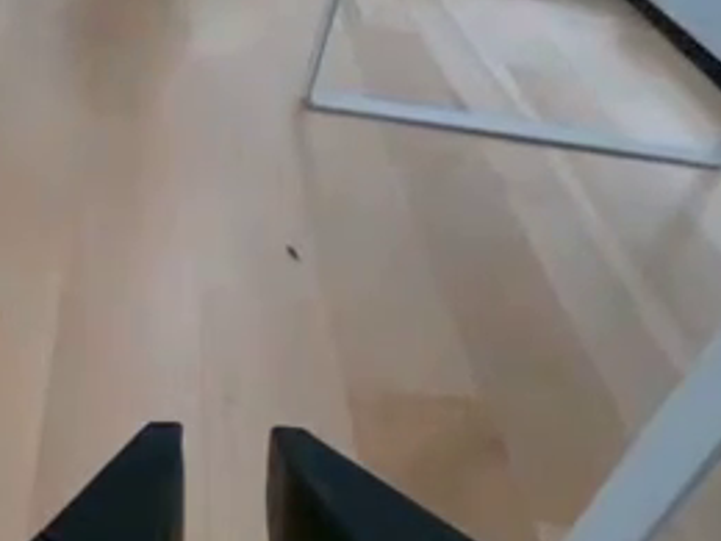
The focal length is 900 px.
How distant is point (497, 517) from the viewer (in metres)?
0.27

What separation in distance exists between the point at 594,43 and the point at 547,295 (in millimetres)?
315

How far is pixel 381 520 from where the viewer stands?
81 mm

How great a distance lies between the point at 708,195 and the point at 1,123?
342 mm

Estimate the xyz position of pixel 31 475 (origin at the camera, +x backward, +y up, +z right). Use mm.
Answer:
(-225, -54, -86)

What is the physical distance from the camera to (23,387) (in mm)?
249

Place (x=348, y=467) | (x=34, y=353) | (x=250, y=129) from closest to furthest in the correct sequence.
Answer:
(x=348, y=467) → (x=34, y=353) → (x=250, y=129)

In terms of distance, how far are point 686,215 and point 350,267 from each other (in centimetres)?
19.4

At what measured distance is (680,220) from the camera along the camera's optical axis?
1.510ft

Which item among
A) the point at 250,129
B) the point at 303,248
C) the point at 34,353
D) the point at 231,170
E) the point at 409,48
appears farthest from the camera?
the point at 409,48

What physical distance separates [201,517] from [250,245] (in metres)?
0.13

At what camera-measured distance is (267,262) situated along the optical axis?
337 mm

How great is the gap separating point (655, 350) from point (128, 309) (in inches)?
7.75

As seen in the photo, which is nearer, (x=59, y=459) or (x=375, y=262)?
(x=59, y=459)

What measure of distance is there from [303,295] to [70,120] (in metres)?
0.14

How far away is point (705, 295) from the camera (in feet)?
1.34

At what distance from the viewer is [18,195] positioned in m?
0.32

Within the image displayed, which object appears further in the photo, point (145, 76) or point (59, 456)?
point (145, 76)

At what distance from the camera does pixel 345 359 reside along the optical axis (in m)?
0.31

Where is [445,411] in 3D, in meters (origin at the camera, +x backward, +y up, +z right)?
(-0.300, -0.045, 0.025)

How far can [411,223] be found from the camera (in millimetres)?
389

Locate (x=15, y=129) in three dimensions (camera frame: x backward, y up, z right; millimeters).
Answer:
(-360, 60, -144)

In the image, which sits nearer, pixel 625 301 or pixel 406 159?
pixel 625 301
